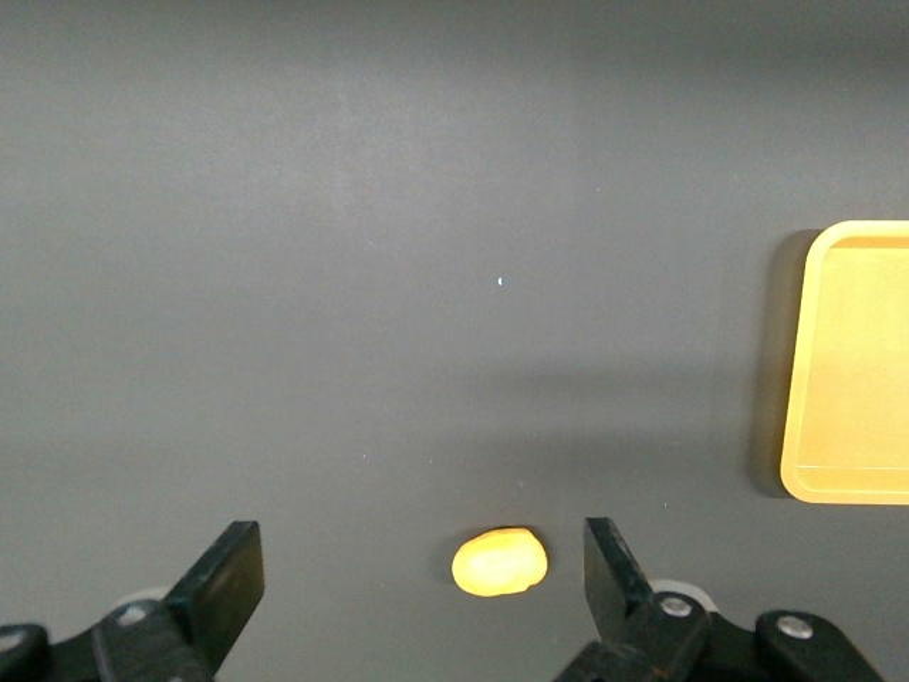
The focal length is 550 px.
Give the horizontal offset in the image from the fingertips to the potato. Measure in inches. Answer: Right 2.0 in
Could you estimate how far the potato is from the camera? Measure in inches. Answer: 20.4 in
